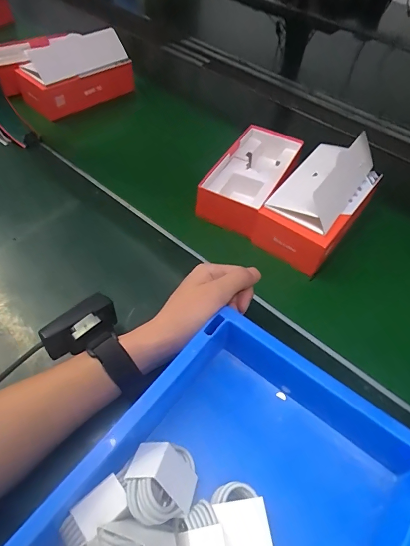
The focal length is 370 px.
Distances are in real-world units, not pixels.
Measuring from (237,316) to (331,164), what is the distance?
237mm

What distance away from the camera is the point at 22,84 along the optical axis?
0.630m

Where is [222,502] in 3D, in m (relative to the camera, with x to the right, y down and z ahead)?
(0.013, 0.171, 0.273)

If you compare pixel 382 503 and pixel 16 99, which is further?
pixel 16 99

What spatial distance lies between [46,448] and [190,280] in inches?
7.35

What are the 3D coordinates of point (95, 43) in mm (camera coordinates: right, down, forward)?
(-198, -414, 662)

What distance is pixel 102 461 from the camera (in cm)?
26.3

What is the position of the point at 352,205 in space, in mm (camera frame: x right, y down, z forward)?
(186, -85, 465)

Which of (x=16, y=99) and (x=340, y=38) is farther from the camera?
(x=340, y=38)

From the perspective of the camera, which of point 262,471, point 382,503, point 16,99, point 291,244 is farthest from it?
point 16,99

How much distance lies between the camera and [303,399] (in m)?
0.341

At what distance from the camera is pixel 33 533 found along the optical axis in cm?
24.0

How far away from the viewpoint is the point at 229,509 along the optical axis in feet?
0.885

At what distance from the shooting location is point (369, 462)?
0.307 meters

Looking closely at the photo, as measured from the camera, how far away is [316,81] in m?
1.256

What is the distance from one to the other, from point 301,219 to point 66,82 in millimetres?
467

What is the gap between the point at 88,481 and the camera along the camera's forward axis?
0.259 m

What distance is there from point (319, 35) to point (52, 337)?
120.6cm

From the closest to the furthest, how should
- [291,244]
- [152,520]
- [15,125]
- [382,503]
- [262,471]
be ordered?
[152,520] < [382,503] < [262,471] < [291,244] < [15,125]

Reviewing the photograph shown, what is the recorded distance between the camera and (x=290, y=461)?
1.058ft

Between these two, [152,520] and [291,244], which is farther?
[291,244]

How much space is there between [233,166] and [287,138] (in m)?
0.114

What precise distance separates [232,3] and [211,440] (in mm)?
1372
